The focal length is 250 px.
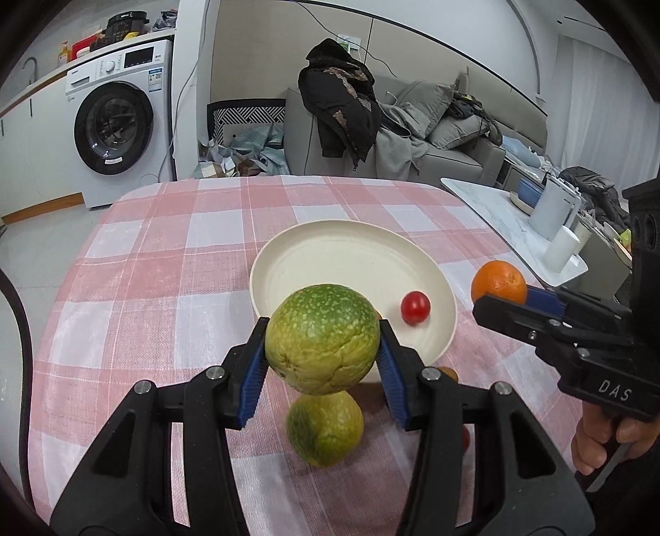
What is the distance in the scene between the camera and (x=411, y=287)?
10.40 inches

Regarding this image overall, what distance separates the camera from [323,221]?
29.2 centimetres

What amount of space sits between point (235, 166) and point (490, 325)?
1.24 m

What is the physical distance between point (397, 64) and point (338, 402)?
2036mm

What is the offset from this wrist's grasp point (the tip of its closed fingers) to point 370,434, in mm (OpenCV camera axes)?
(34, 92, 17)

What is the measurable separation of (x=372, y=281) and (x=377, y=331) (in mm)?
170

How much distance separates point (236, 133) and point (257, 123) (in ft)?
0.51

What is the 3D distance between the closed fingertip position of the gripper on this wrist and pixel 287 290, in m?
0.11

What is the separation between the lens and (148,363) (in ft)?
0.51

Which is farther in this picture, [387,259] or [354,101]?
[354,101]

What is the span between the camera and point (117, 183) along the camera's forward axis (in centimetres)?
93.4

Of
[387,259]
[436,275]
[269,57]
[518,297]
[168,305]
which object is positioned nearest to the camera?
[518,297]

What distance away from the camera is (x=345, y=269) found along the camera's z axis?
271 mm

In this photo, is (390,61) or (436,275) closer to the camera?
(436,275)

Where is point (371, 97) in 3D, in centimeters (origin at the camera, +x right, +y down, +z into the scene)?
(24.4, -80.4, 106.8)

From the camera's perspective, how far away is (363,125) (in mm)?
919

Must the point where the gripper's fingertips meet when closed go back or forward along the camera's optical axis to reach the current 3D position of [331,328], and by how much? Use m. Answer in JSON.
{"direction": "back", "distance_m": 0.044}

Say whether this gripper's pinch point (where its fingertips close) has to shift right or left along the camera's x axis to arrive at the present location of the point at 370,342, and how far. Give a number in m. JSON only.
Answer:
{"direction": "right", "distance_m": 0.018}

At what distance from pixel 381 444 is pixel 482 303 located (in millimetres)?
120

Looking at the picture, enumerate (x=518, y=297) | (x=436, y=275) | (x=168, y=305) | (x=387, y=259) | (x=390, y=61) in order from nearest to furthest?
(x=518, y=297), (x=168, y=305), (x=436, y=275), (x=387, y=259), (x=390, y=61)

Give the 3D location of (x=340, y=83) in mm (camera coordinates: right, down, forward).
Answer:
(73, -706, 853)

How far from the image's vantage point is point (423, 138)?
1.17m

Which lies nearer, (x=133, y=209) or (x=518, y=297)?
(x=518, y=297)

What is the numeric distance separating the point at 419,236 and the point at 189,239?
1.021ft

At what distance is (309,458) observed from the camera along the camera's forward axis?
0.360 feet

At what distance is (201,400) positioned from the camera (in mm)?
61

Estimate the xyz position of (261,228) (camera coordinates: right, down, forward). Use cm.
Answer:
(-7.7, -3.7, 31.1)
